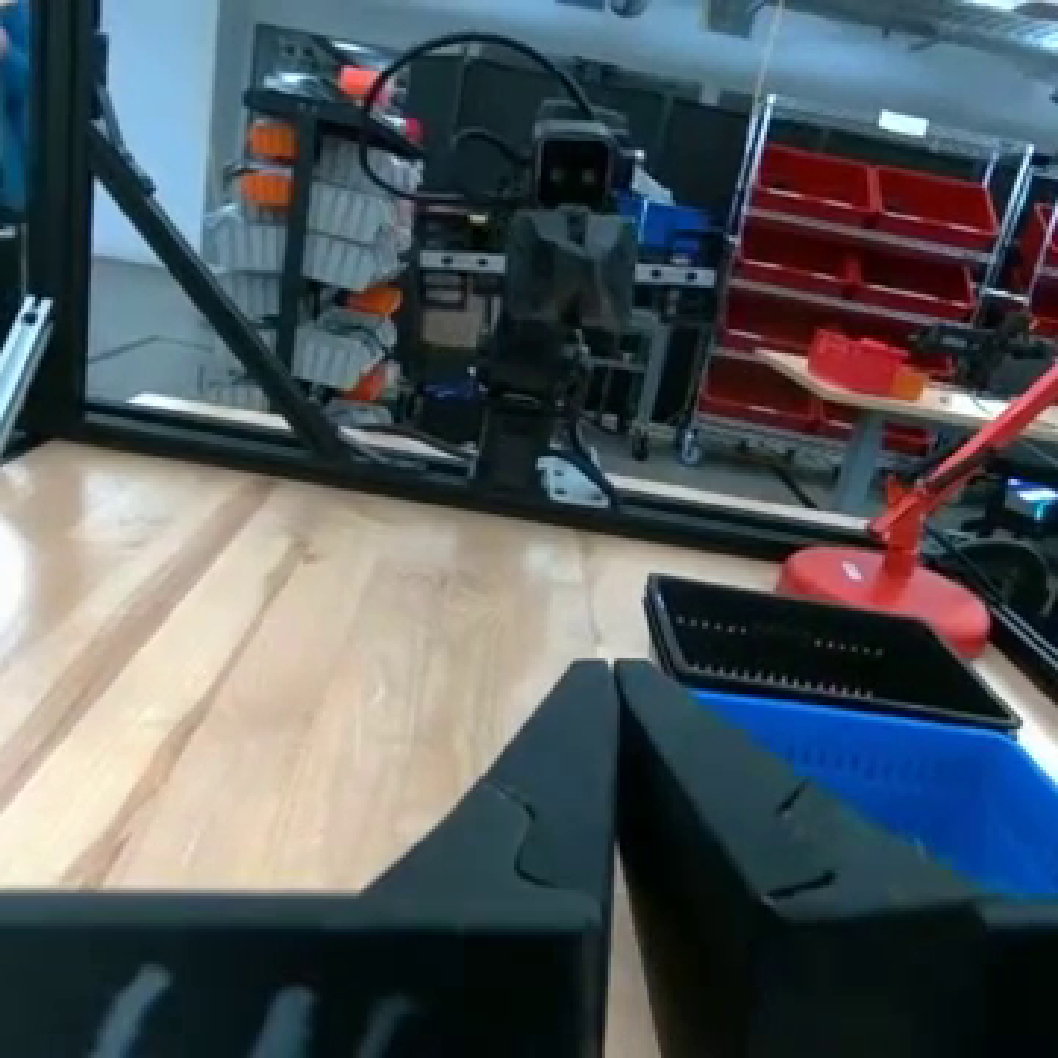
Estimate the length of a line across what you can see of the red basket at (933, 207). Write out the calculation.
Actual size ≈ 45.5 cm
Edge pixels: (880, 199), (996, 220)
Size in the image = √((996 − 880)² + (220 − 199)²) = 118 px
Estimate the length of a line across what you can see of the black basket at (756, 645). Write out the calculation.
Actual size ≈ 15.9 cm
Edge pixels: (651, 628), (982, 683)
Size in the image = √((982 − 651)² + (683 − 628)²) = 336 px
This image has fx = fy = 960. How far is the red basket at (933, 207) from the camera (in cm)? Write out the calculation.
Distance = focal length × actual size ÷ size in the image = 960 × 45.5 ÷ 118 = 370.2 cm
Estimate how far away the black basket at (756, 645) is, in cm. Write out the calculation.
Distance = focal length × actual size ÷ size in the image = 960 × 15.9 ÷ 336 = 45.4 cm
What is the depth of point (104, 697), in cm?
42.0
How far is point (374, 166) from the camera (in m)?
2.389
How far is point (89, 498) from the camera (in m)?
0.634
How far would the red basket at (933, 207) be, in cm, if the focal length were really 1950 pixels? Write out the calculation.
Distance = focal length × actual size ÷ size in the image = 1950 × 45.5 ÷ 118 = 751.9 cm
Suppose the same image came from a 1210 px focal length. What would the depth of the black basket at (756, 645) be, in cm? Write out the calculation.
Distance = focal length × actual size ÷ size in the image = 1210 × 15.9 ÷ 336 = 57.3 cm
